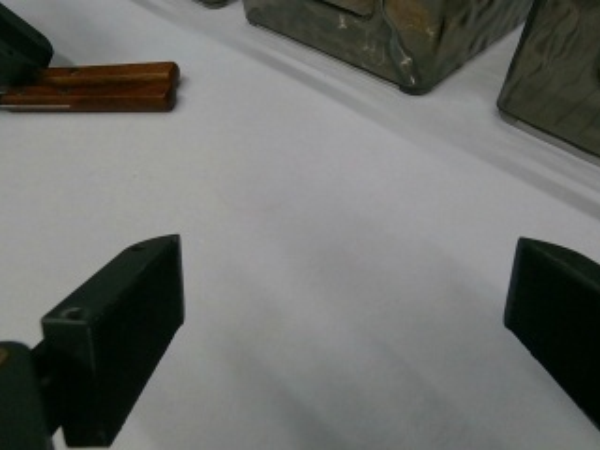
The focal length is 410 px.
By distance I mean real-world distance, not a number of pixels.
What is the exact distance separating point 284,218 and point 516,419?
10.4cm

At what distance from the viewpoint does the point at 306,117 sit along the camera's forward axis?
210 mm

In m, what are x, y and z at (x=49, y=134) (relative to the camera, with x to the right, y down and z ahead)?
(-0.134, -0.049, 0.218)

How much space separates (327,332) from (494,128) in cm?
13.2

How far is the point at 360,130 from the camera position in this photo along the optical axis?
20.1cm

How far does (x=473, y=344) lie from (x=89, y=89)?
22.8 cm

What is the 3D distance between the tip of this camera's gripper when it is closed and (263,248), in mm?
53

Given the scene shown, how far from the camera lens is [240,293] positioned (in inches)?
5.80

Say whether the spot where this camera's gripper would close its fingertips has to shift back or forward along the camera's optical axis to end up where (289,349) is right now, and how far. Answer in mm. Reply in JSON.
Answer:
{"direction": "forward", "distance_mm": 20}

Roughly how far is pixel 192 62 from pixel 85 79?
0.06m

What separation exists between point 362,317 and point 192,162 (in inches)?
4.37

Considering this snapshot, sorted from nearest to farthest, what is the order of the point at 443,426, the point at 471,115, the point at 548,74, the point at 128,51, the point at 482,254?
the point at 443,426 < the point at 482,254 < the point at 548,74 < the point at 471,115 < the point at 128,51

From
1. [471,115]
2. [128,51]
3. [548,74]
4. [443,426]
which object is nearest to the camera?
[443,426]

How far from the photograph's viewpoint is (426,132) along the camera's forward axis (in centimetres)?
19.7

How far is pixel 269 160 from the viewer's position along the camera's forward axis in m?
0.19

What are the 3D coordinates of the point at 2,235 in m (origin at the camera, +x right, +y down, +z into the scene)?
(-0.127, 0.004, 0.174)

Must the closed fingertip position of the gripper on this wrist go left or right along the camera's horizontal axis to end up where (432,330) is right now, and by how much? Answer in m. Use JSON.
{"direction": "right", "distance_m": 0.034}

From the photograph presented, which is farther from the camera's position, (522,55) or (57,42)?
(57,42)

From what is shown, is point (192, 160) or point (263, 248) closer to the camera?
point (263, 248)

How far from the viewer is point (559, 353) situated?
78 millimetres

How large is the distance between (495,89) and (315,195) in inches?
4.76

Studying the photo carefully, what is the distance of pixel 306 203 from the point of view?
17.3 centimetres

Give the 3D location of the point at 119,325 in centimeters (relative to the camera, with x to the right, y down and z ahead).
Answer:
(-3.0, 1.7, 6.8)

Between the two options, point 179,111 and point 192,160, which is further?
point 179,111

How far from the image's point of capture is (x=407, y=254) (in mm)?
153

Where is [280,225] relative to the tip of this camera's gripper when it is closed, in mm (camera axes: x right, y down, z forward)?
(-18, -6, 54)

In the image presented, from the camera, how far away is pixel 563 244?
5.94 inches
